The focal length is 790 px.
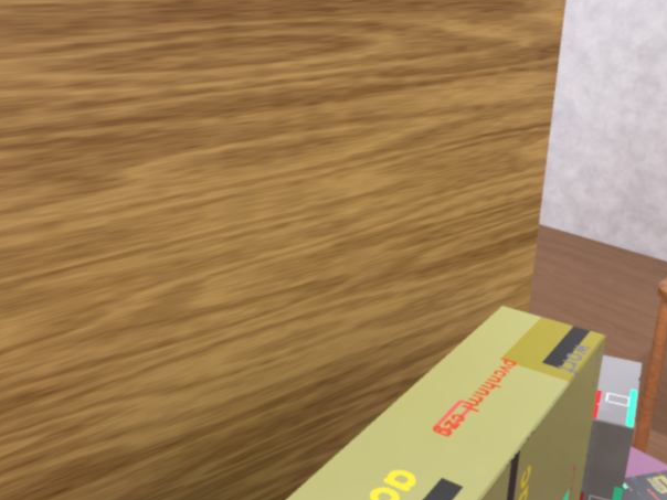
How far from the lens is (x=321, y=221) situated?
0.405 m

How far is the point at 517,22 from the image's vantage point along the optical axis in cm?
45.3

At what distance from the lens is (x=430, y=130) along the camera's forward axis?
1.427 feet

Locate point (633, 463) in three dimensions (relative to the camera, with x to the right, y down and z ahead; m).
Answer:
(0.261, 0.186, 0.683)

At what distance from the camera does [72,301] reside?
1.088 feet

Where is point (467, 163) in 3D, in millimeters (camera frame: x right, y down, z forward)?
(80, -51, 464)

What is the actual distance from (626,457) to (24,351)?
344 millimetres

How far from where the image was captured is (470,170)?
18.40 inches

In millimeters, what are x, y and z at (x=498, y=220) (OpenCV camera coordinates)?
(106, -19, 500)

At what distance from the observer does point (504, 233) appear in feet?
1.666

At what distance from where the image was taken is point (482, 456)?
0.272 m

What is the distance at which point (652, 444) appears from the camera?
187.6 cm

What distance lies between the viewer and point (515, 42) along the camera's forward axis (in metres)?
0.457
